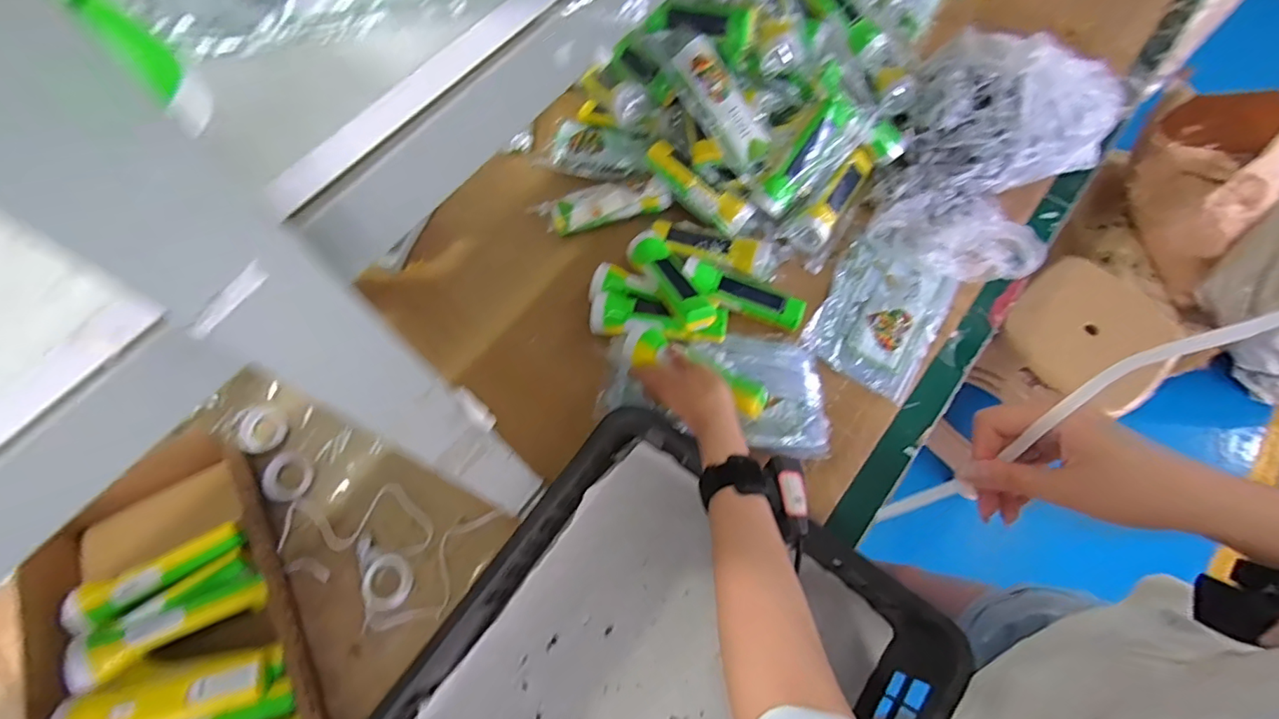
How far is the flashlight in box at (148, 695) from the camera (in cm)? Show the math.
Edges: (52, 714), (268, 679)
Actual size ~ 21.0 cm
Size in the image = sqrt((268 - 52)**2 + (714 - 679)**2) = 219 px
Focal length ~ 540 px
Distance = focal length * actual size / size in the image = 540 * 21.0 / 219 = 51.8 cm
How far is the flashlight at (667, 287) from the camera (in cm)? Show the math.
Edges: (635, 237), (708, 327)
Actual size ~ 14.8 cm
Size in the image = sqrt((708 - 635)**2 + (327 - 237)**2) = 116 px
Distance = focal length * actual size / size in the image = 540 * 14.8 / 116 = 68.9 cm
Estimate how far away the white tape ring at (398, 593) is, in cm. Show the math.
Edges: (386, 553), (386, 611)
Actual size ~ 6.7 cm
Size in the image = 611 - 553 = 58 px
Distance = focal length * actual size / size in the image = 540 * 6.7 / 58 = 62.4 cm
